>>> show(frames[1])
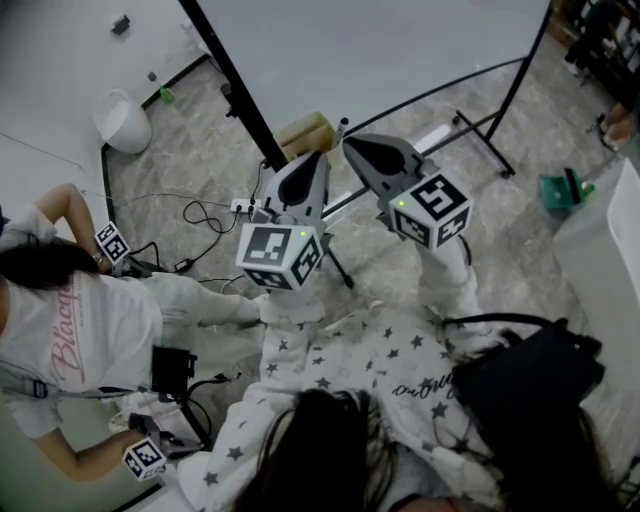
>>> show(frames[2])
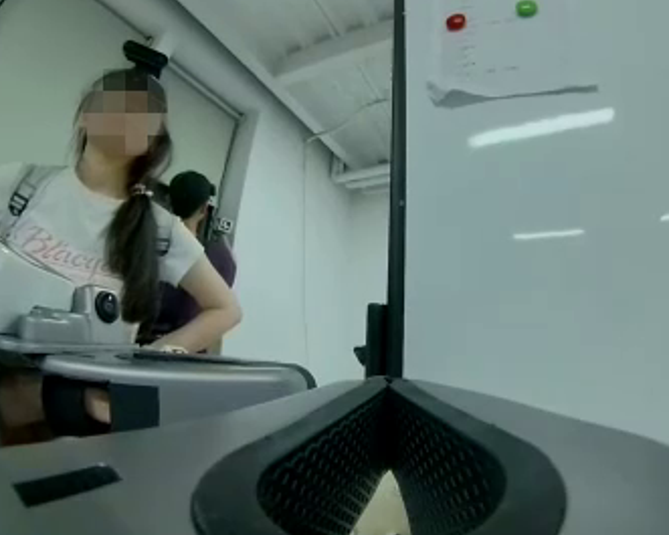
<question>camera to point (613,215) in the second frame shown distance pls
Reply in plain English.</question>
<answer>21 centimetres, roughly.</answer>
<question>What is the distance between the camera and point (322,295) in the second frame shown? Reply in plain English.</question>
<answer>Depth: 260 centimetres.</answer>
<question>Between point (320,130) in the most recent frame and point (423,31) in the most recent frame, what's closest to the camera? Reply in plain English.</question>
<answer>Point (423,31) in the most recent frame is closer to the camera.</answer>
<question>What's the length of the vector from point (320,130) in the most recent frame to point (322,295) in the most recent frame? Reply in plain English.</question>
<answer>It comes to 137 centimetres.</answer>
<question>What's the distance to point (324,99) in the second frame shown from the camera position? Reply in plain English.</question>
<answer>Looks like 206 centimetres.</answer>
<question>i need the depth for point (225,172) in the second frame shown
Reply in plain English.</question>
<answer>Close to 202 centimetres.</answer>
